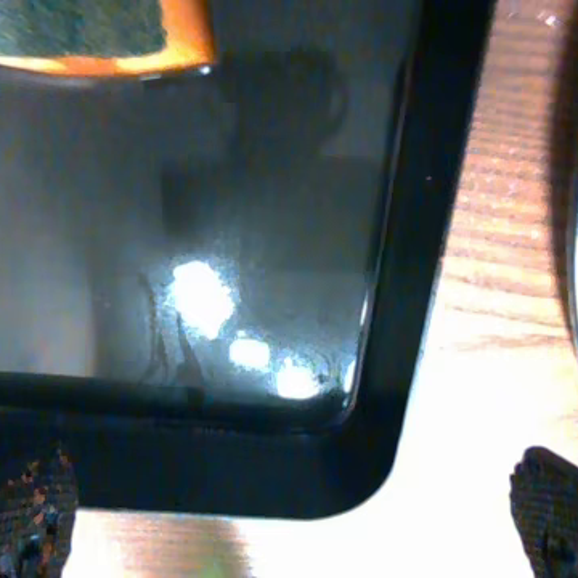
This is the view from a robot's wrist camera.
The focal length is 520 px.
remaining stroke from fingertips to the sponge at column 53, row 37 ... 5.8 cm
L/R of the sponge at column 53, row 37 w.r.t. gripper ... left
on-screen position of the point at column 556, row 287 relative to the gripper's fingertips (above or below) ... above
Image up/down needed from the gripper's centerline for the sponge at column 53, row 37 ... up
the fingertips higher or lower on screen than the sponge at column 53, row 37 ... lower
